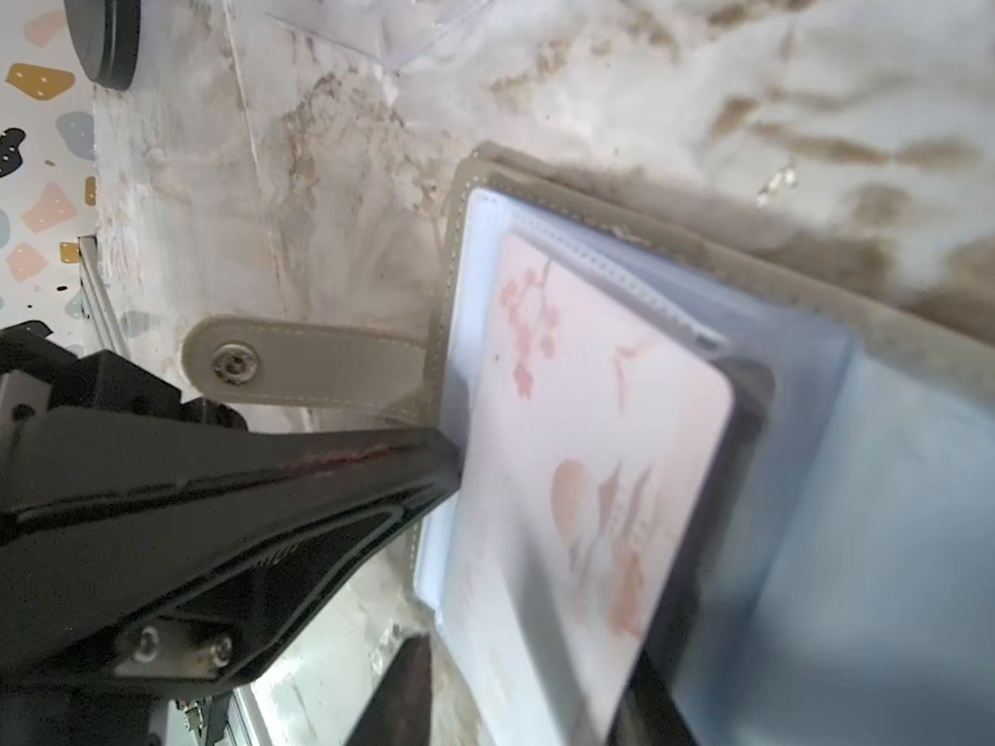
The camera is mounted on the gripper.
How far does the hand have to reach forward to get level with the pale pinkish card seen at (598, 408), in inches? Answer: Still 0.3 inches.
To get the tool pointing straight at the pale pinkish card, which way do I go and by how much, in inches? Answer: Adjust 0.4 inches to the right and 1.6 inches up.
